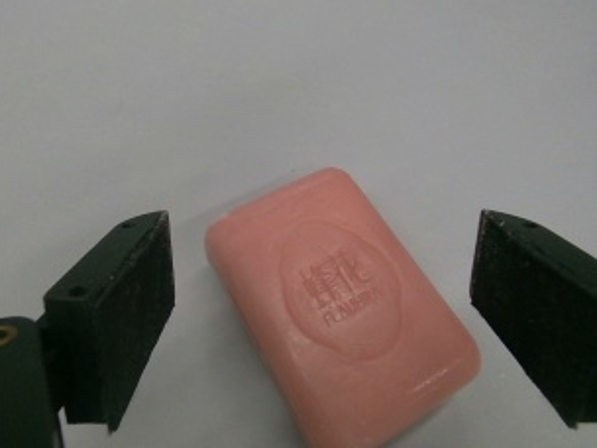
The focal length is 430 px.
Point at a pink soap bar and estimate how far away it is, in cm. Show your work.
Location: (364, 340)
Endpoints: (280, 187), (408, 424)
Apparent size = sqrt((408 - 280)^2 + (424 - 187)^2) = 269 px
True size: about 7.5 cm
Distance = focal length * true size / apparent size = 430 * 7.5 / 269 = 12.0 cm
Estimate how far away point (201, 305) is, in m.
0.14
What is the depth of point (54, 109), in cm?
18.1
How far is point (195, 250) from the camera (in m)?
0.15
